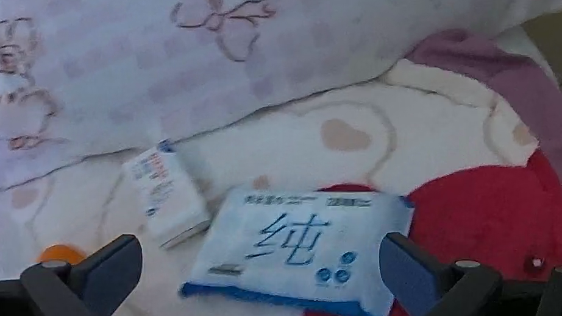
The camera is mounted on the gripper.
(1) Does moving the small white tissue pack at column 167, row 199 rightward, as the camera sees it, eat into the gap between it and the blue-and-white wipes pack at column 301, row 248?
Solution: yes
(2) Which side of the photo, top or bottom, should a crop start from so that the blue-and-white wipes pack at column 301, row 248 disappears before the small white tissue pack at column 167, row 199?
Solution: bottom
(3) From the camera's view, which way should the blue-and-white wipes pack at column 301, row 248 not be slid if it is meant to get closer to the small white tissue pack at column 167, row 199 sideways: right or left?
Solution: right
